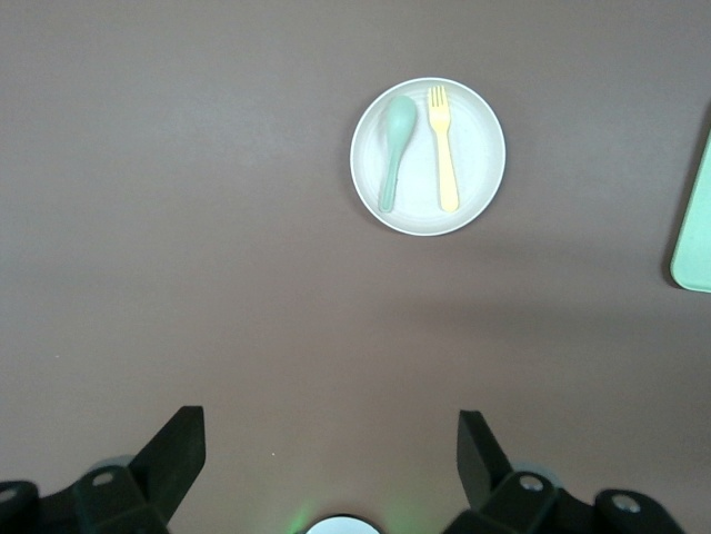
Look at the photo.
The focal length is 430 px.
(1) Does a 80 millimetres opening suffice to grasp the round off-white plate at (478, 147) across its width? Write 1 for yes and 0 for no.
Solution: 0
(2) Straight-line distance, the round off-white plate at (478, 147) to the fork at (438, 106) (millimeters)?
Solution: ~76 millimetres
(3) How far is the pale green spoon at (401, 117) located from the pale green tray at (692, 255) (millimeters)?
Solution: ~438 millimetres
